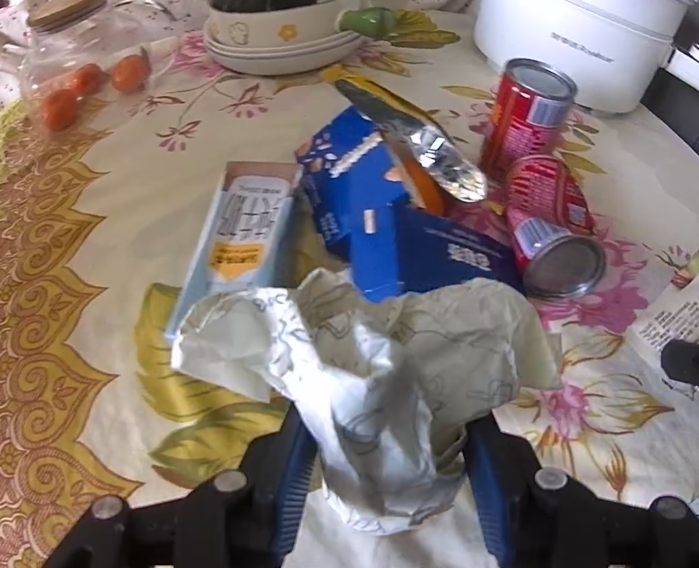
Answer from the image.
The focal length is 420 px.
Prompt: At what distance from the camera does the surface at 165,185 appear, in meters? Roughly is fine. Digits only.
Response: 0.27

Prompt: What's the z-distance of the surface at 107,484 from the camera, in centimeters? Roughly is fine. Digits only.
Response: 16

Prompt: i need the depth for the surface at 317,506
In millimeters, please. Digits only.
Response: 167

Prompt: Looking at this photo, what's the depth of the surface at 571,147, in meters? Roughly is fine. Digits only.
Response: 0.32

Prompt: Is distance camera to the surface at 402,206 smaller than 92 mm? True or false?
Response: false

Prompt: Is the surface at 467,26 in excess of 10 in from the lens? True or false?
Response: true

